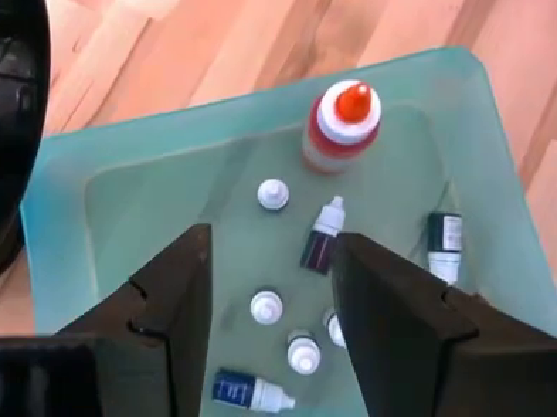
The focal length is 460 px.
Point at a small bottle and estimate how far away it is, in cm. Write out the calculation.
Position in the image: (346, 114)
Opposite edges: (309, 115), (374, 139)
Apparent span = √((374 − 309)² + (139 − 115)²) = 69 px
Physical span ≈ 3.3 cm
Depth = focal length × physical span / apparent span = 460 × 3.3 / 69 = 22.0 cm
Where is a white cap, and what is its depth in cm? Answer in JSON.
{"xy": [274, 189], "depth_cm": 26.0}
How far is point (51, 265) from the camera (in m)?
0.275
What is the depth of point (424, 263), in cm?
28.4
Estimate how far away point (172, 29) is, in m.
0.325
